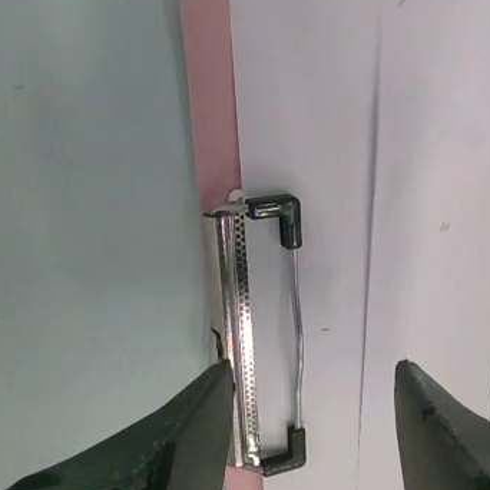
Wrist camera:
How big is the sideways gap from the hand to the folder at (207, 115), and which way? No need to be exact.
1 in to the left
Camera view: the files at (430, 174) left or right of the gripper?
right
Advance the TCP 4 in along its approach direction: would it remain short of the files at (430, 174)? Reply YES or NO.
NO
